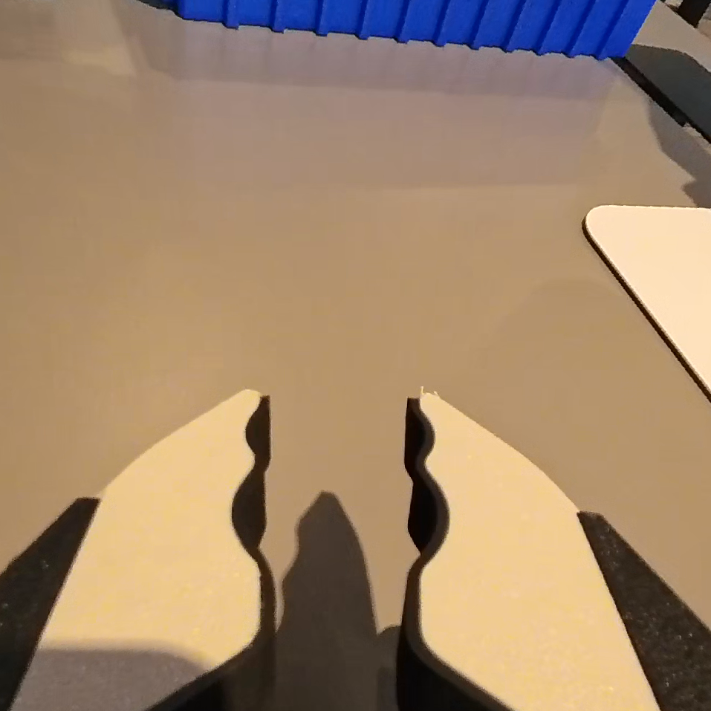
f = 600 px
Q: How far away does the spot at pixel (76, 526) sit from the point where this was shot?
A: The depth is 84 mm.
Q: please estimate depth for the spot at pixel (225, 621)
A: About 70 mm from the camera.
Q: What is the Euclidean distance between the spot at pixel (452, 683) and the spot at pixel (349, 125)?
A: approx 355 mm
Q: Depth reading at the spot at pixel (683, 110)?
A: Depth: 526 mm.
